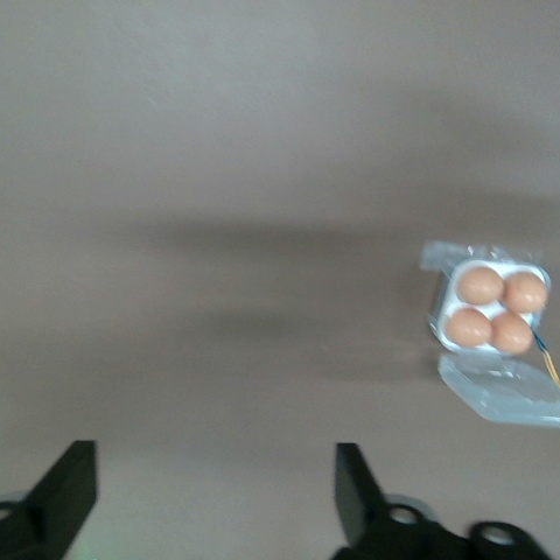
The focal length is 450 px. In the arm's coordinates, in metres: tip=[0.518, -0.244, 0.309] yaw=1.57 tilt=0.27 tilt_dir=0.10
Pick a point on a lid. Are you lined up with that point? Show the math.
Lid: pixel (499, 379)
Where the gripper would land: (225, 236)
Gap right in the image ≈ 0.273 m
Gap up in the image ≈ -0.137 m
Image right, in the arm's axes = (cos(yaw), sin(yaw)) = (cos(1.57), sin(1.57)) = (0.001, 1.000)
Image up, in the arm's axes = (-sin(yaw), cos(yaw)) = (-1.000, 0.001)
Move = gap right * image right + gap up * image up = 0.273 * (0.001, 1.000) + (-0.137) * (-1.000, 0.001) = (0.137, 0.273) m
Goal = tip + move = (0.518, -0.244) + (0.137, 0.273) = (0.655, 0.029) m
Distance to move = sqrt(0.137^2 + 0.273^2) = 0.305 m
Lined up (within 0.02 m)? 0.305 >= 0.02, so no
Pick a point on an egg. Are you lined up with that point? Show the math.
Egg: pixel (481, 285)
Where the gripper would land: (225, 236)
Gap right in the image ≈ 0.249 m
Gap up in the image ≈ -0.043 m
Image right, in the arm's axes = (cos(yaw), sin(yaw)) = (cos(1.57), sin(1.57)) = (0.001, 1.000)
Image up, in the arm's axes = (-sin(yaw), cos(yaw)) = (-1.000, 0.001)
Move = gap right * image right + gap up * image up = 0.249 * (0.001, 1.000) + (-0.043) * (-1.000, 0.001) = (0.043, 0.249) m
Goal = tip + move = (0.518, -0.244) + (0.043, 0.249) = (0.561, 0.005) m
Distance to move = sqrt(0.043^2 + 0.249^2) = 0.253 m
Lined up (within 0.02 m)? 0.253 >= 0.02, so no
